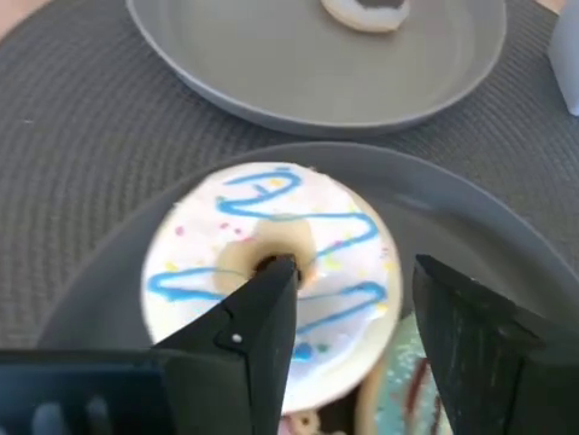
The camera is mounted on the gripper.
Operator: vertical gripper-frame offset to the cream donut near [264, 210]? Answer in a sentence.
Robot: That's 0.6 inches up, gripper frame.
Operator: Need to know: does aligning with the cream donut near [264, 210] require a leftward move of the jaws? (yes/no)
Robot: yes
Operator: What is the forward (approach-axis) distance from the jaw tips to the cream donut near [264, 210]? Tell me briefly.
Robot: Around 0.8 inches to go.
